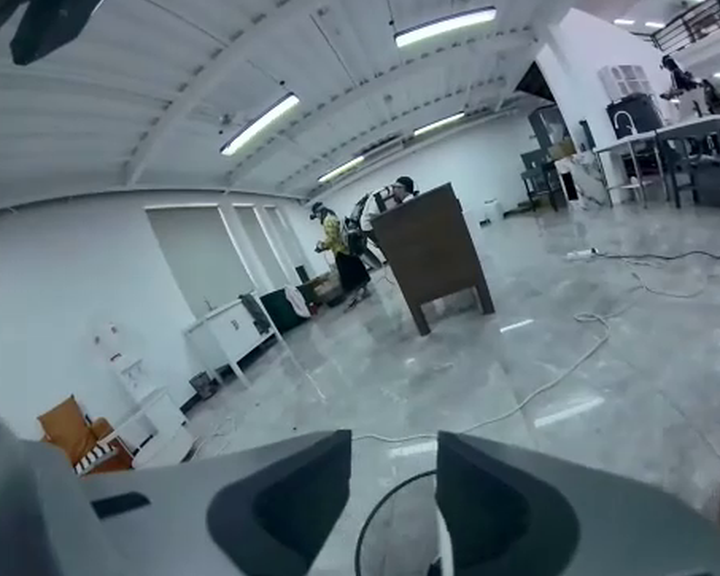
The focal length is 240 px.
- quick check: point (275, 217) or point (434, 334) closer to cam?
- Point (434, 334)
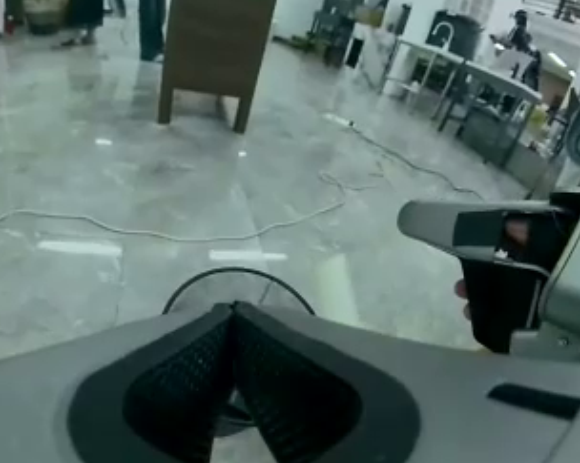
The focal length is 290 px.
- quick check: point (90, 50) or point (4, 122) closer to cam?
- Point (4, 122)
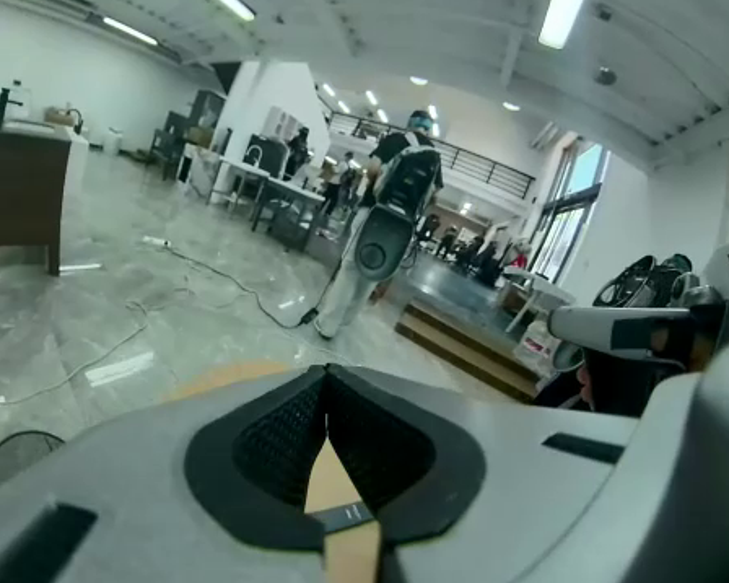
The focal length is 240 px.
- quick check: point (515, 297) or point (251, 158) closer to cam?
- Point (251, 158)
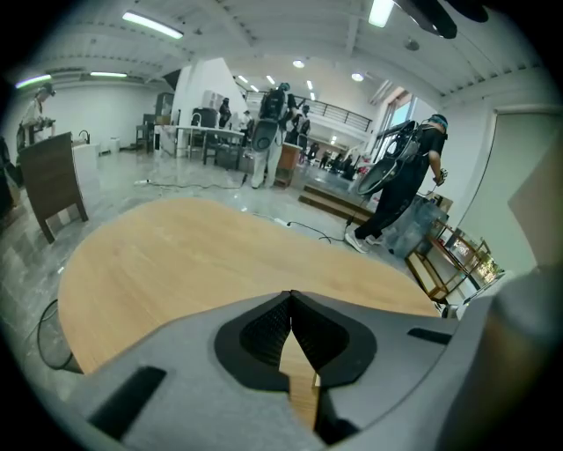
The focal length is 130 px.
- quick check: point (193, 153) or point (361, 210) closer to cam?
- Point (361, 210)
